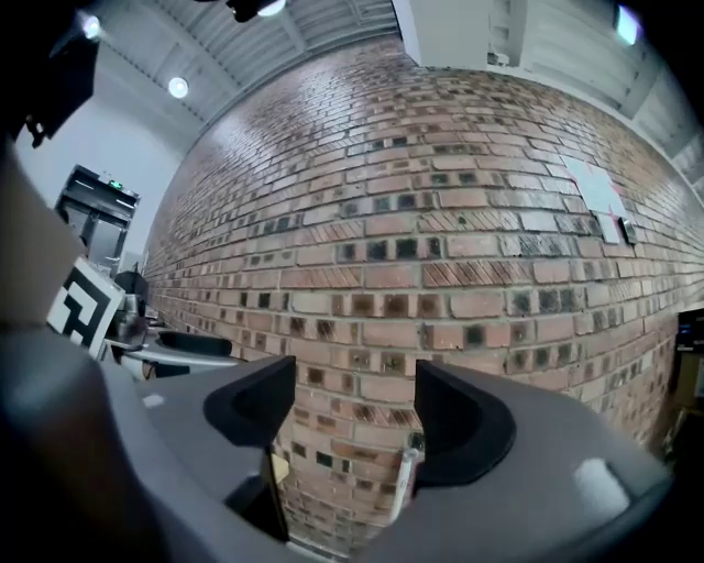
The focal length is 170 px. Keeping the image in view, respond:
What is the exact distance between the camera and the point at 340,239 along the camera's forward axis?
1.328ft

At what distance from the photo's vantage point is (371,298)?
1.152ft

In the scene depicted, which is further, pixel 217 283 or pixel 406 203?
pixel 217 283

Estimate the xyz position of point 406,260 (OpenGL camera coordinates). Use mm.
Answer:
(111, 40, -344)

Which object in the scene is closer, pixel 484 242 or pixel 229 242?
pixel 484 242

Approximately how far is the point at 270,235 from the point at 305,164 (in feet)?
0.96

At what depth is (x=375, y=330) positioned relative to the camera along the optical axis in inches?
13.16

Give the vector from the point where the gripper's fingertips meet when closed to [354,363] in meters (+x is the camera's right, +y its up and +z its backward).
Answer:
(0.007, -0.128, -0.226)

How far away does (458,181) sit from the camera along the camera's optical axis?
0.34 m

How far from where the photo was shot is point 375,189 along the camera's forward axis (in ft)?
1.32

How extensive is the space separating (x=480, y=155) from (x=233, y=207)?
951mm

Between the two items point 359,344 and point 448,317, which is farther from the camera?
point 359,344

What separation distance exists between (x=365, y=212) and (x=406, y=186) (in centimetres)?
12.5

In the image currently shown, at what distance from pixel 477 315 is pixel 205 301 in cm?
93.2

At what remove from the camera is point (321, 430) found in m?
0.32

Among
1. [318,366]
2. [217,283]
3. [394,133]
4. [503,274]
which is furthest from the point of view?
[217,283]

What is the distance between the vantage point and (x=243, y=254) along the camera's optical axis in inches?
20.75

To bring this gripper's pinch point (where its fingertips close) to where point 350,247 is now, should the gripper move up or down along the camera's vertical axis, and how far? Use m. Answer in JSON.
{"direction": "up", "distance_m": 0.127}

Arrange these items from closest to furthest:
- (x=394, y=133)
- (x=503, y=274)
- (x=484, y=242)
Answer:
(x=503, y=274) < (x=484, y=242) < (x=394, y=133)

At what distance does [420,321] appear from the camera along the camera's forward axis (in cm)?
31.0

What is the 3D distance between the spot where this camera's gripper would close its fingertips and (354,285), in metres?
0.27

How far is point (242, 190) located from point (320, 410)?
90.6cm

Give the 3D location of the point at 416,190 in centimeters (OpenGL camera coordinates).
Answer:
(15.2, 21.7, -36.8)

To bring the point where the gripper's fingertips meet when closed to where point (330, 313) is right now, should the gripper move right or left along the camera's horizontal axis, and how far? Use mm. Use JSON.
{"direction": "left", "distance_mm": 48}

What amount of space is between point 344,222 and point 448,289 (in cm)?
28.9

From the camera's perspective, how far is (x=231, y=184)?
27.97 inches

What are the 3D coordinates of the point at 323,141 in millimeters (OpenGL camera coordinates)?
(-117, 528, -525)
